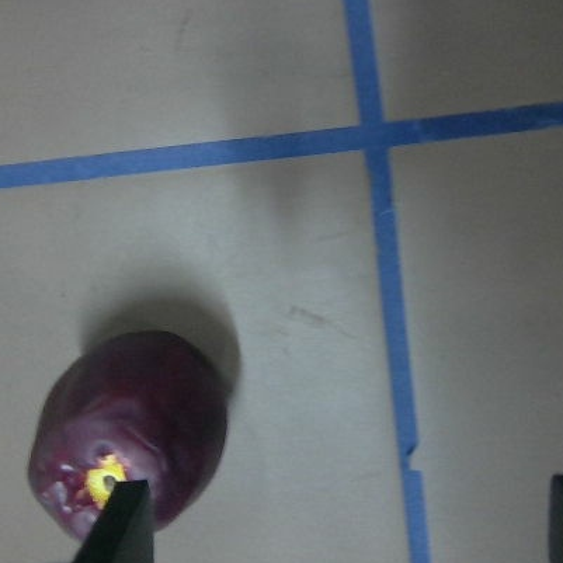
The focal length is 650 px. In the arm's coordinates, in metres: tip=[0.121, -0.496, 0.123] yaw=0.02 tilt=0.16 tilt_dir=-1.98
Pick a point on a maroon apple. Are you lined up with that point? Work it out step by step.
Maroon apple: at (131, 431)
Spot straight below the gripper: (345, 316)
Offset right in the image: about -0.077 m
Offset up in the image: about -0.023 m
Image right, in the arm's axes = (cos(yaw), sin(yaw)) = (cos(0.02), sin(0.02)) = (1.000, 0.020)
Image up, in the arm's axes = (-sin(yaw), cos(yaw)) = (-0.020, 1.000)
Move = offset right * image right + offset up * image up = -0.077 * (1.000, 0.020) + (-0.023) * (-0.020, 1.000) = (-0.077, -0.025) m
Target = tip + move = (0.121, -0.496) + (-0.077, -0.025) = (0.044, -0.521) m
Distance to move = sqrt((-0.077)^2 + (-0.025)^2) = 0.081 m
Lined up (within 0.02 m)? 0.081 >= 0.02, so no
